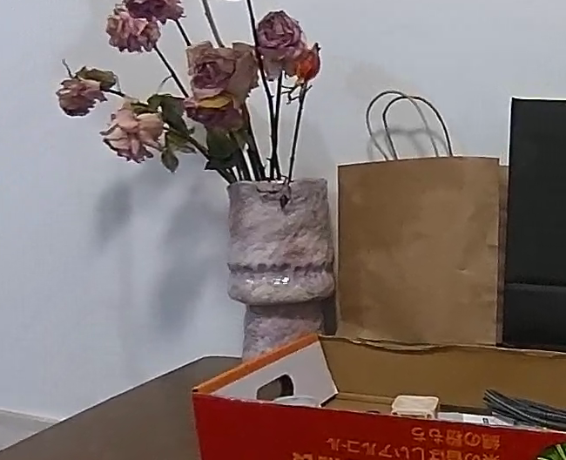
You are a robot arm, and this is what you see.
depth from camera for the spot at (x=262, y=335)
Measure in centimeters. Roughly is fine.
80

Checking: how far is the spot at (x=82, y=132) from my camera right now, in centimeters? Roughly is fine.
108

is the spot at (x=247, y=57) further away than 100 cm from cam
no

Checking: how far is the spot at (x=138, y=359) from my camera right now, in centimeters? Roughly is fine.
105

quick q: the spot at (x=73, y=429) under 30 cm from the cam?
no

